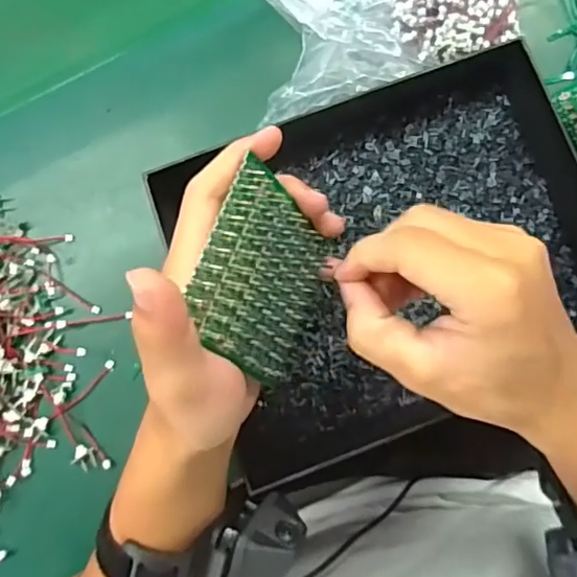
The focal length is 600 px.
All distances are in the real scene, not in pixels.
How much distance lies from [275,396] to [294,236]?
0.420 feet

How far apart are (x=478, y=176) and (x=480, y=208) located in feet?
0.069

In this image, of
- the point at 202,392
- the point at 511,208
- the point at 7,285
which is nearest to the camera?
the point at 202,392

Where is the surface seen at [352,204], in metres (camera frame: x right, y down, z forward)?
(0.043, -0.057, 0.375)

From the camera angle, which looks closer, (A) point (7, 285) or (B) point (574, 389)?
(B) point (574, 389)

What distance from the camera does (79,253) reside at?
0.430 meters

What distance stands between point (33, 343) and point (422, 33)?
0.319 meters

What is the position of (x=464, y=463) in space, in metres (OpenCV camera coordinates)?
(0.154, 0.142, 0.525)

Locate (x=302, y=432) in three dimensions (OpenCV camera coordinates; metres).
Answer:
(0.012, 0.085, 0.397)

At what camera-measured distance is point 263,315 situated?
288mm

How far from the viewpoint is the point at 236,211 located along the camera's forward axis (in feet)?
0.843

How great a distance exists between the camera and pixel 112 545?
317 millimetres

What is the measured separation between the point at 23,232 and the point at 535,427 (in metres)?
0.345

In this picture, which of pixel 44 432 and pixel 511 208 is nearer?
pixel 511 208

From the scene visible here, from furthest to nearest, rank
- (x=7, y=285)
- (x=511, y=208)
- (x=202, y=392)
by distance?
(x=7, y=285)
(x=511, y=208)
(x=202, y=392)

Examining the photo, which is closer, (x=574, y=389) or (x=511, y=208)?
(x=574, y=389)

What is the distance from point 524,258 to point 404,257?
4.6 cm

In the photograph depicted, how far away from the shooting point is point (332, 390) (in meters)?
0.380

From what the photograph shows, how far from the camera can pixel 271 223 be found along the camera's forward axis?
0.918 ft

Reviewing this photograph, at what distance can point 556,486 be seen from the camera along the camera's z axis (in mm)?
301

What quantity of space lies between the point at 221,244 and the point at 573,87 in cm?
29.0

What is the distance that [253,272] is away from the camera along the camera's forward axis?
10.87 inches

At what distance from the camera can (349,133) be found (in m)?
0.371
